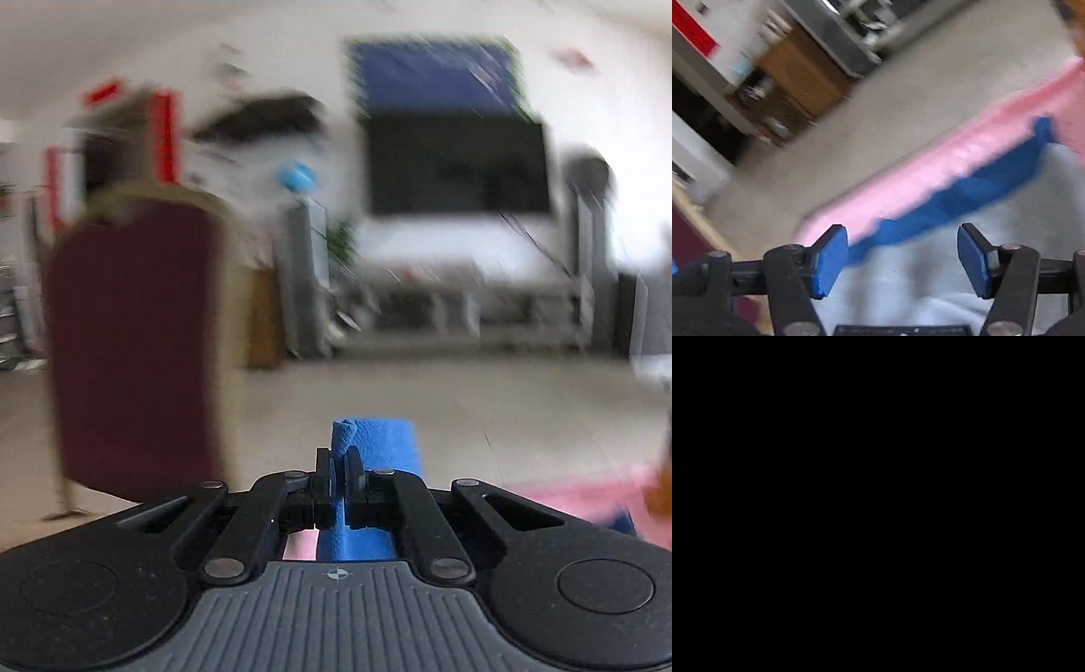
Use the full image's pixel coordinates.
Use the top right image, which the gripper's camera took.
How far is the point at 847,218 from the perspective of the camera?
58.1 cm

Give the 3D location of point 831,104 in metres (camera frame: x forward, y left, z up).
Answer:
(2.383, 0.328, 0.440)

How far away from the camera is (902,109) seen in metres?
1.634

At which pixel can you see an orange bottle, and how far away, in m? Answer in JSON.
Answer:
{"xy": [1084, 5], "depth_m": 0.254}

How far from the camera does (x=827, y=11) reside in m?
2.046

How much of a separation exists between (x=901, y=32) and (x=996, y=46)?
0.961 metres

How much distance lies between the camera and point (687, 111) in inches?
135.96

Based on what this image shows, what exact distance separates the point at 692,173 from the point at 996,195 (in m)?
4.151

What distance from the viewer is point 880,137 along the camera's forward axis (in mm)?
1629

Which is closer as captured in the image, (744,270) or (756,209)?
(744,270)

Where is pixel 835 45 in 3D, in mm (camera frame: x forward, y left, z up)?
(2226, 297, 818)

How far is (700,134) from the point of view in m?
3.593

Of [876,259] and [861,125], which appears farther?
[861,125]

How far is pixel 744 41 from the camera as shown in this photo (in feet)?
8.213

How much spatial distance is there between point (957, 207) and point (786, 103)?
2.262 metres

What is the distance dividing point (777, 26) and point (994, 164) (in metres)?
2.128

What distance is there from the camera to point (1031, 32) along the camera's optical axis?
1.219 meters

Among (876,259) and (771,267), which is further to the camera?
(876,259)
